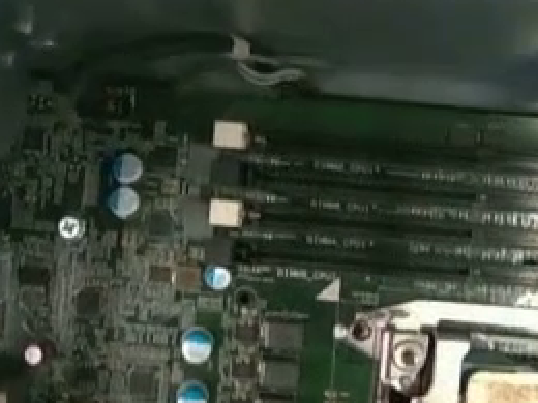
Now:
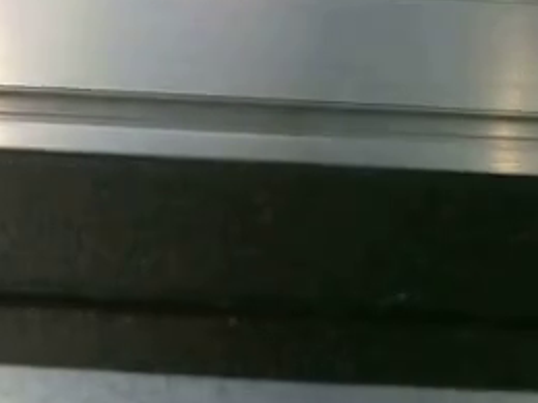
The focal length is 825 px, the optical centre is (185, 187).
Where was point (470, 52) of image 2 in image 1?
out of view
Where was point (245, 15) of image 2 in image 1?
out of view
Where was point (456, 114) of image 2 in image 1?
out of view
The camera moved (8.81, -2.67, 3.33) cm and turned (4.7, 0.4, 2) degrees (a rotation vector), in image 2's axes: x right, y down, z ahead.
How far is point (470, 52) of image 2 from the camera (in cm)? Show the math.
Same point in image 1: out of view, so can't triangulate
Estimated depth ≈ 22.7 cm
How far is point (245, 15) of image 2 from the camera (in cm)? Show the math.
Same point in image 1: out of view, so can't triangulate
Estimated depth ≈ 22.9 cm
